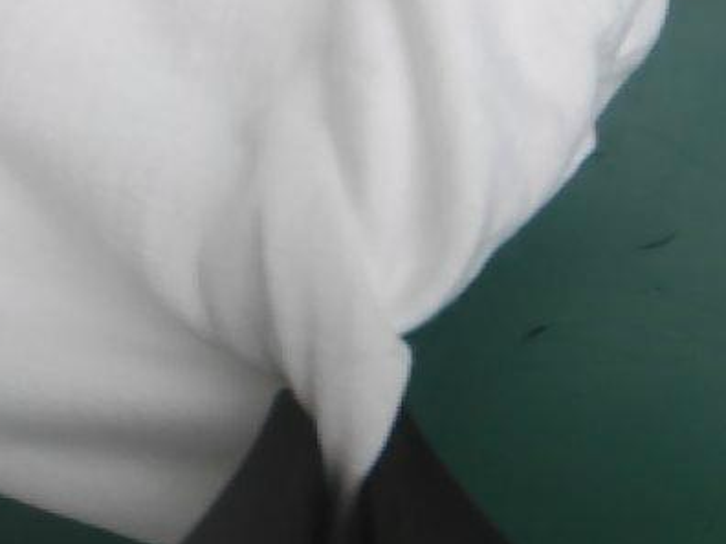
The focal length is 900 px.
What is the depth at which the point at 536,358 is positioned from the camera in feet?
0.663

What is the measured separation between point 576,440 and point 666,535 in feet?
0.098

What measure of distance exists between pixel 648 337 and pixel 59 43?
0.443 ft

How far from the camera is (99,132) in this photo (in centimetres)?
16.3

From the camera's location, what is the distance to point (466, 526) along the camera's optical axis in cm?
8.6

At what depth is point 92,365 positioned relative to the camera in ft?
0.561

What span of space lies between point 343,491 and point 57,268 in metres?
0.088

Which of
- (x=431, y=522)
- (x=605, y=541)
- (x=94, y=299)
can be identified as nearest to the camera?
(x=431, y=522)

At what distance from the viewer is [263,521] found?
0.285 feet

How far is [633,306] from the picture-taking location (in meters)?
0.198

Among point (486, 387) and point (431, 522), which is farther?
point (486, 387)

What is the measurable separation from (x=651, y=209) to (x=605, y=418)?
47mm

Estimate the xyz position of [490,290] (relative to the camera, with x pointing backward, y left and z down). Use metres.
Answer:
(-0.199, -0.028, 0.004)

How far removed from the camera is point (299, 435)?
0.104 metres

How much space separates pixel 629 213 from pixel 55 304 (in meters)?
0.118

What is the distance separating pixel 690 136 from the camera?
188 millimetres

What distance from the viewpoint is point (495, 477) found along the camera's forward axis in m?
0.210

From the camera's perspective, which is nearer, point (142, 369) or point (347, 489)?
point (347, 489)

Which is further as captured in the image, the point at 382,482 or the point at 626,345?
the point at 626,345

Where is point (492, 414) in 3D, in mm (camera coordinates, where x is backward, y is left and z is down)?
(-206, -29, 32)

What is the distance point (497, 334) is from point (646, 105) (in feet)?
0.188

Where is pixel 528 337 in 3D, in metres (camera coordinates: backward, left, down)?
(-0.201, -0.036, 0.014)

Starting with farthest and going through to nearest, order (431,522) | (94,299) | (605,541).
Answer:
(605,541) → (94,299) → (431,522)
